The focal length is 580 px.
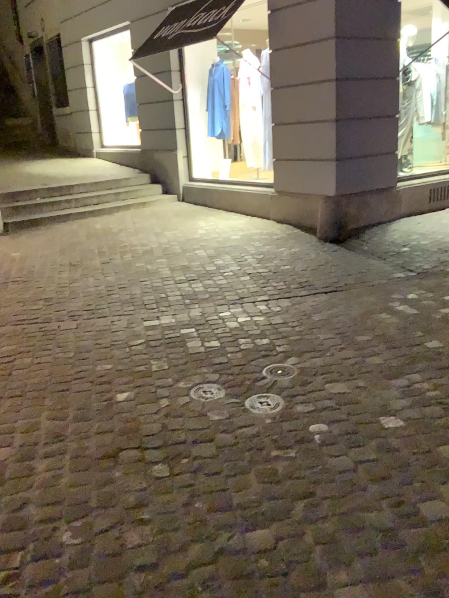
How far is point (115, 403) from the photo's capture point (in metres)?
2.82

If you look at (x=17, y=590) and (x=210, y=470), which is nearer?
(x=17, y=590)

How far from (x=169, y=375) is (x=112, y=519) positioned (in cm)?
113

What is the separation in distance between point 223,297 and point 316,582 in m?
2.92

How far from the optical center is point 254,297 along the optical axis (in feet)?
14.6

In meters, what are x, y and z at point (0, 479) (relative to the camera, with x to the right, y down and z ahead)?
(-0.86, 0.70, 2.27)

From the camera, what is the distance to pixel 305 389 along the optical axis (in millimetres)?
2862

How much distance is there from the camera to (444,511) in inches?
77.3

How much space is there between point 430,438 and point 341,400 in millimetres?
463

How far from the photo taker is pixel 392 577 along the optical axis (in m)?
1.72

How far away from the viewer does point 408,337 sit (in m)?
3.43

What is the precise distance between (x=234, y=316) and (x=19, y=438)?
183 centimetres

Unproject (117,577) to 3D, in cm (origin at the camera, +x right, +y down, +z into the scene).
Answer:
(-32, 83, 176)

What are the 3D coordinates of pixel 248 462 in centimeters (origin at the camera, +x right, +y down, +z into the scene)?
(9, 64, 229)

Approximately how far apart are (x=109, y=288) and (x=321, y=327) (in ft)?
6.56

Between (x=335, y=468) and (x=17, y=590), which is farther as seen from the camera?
(x=335, y=468)

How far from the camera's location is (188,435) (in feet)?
8.19

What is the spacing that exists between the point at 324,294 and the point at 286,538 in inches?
107

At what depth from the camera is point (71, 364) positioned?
130 inches

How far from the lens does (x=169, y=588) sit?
67.3 inches
